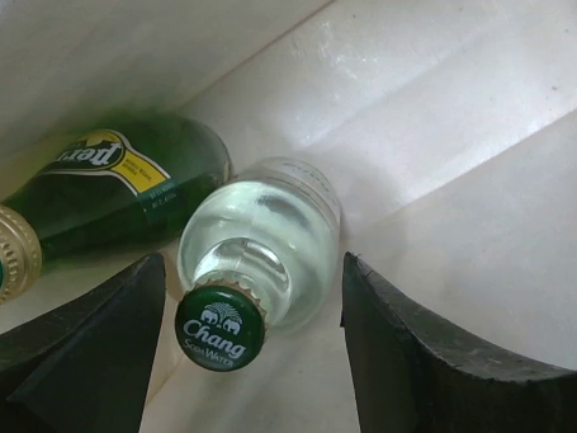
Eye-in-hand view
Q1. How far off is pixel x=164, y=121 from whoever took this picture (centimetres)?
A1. 24.1 centimetres

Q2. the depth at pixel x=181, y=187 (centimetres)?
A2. 21.7 centimetres

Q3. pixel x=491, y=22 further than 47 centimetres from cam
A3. no

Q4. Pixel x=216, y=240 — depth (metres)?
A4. 0.178 metres

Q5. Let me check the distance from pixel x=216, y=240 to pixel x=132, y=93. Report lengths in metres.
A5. 0.082 metres

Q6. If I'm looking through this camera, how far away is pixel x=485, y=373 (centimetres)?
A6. 6.2 centimetres

